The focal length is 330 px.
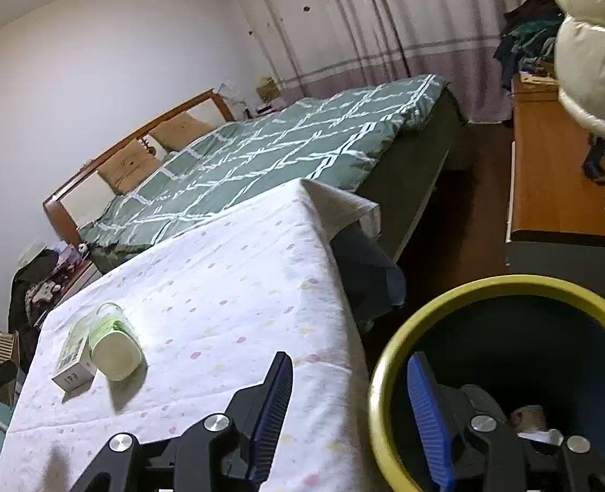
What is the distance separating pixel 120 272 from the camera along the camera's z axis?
19.82 inches

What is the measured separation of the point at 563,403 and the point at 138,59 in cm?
335.0

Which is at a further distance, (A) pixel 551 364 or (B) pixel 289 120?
(B) pixel 289 120

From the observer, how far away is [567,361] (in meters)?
0.233

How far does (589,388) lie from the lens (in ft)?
0.659

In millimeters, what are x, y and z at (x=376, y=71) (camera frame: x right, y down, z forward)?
(619, -1616, 2662)

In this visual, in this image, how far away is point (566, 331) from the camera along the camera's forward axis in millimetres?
226

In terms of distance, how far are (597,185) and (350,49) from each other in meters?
2.781

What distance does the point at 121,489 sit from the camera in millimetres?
49

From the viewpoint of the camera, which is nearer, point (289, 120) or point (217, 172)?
point (217, 172)

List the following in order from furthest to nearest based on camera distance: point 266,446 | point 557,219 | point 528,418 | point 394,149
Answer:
point 394,149 → point 557,219 → point 528,418 → point 266,446

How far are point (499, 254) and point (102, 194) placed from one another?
2.631 meters

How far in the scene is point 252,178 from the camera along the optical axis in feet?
4.235

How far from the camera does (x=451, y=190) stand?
1.815 m

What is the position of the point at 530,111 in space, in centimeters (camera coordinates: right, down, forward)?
(79.7, -52.1, 90.9)

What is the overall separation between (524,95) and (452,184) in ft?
2.782

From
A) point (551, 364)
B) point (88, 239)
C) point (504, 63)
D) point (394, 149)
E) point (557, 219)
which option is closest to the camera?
point (551, 364)

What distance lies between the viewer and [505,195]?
1571 mm

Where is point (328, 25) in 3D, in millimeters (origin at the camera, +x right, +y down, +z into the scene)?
(159, -2098, 2608)

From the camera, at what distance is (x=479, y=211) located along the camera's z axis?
61.29 inches

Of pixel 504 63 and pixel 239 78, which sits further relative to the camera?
pixel 239 78

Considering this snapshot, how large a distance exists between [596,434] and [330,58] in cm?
330.6

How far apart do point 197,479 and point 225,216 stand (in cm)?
43.5
